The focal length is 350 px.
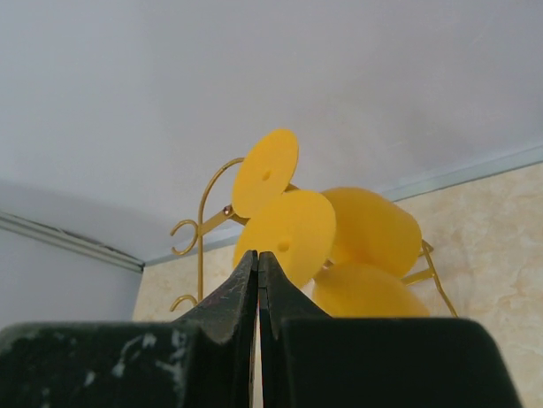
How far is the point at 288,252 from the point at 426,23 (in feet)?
0.989

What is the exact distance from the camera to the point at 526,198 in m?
0.457

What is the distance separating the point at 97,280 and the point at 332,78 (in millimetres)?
853

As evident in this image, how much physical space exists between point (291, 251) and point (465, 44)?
0.327 metres

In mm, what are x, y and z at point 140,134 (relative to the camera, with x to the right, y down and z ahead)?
(-206, -110, 543)

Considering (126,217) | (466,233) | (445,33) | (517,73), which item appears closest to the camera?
(445,33)

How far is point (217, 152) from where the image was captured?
56.9 centimetres

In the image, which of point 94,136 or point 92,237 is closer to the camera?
point 94,136

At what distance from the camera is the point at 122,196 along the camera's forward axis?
0.724 m

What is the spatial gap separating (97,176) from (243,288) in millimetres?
654

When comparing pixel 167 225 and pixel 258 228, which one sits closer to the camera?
pixel 258 228

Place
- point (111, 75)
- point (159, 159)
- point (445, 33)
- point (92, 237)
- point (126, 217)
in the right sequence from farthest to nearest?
point (92, 237)
point (126, 217)
point (159, 159)
point (111, 75)
point (445, 33)

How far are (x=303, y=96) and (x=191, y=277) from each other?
0.556 m

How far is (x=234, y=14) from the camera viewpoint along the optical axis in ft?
1.189

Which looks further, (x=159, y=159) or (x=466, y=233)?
(x=159, y=159)

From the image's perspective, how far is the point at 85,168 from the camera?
63.8cm

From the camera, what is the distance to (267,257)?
0.431 feet

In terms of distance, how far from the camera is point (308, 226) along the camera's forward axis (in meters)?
0.202

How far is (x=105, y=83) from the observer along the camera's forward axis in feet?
1.500

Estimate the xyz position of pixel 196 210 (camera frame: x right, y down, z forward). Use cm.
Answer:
(-16.2, 1.4, 75.3)

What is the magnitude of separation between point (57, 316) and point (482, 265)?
93.1cm

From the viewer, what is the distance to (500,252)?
1.474 ft

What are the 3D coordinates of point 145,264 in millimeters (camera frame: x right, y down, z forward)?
(-372, 178, 1015)
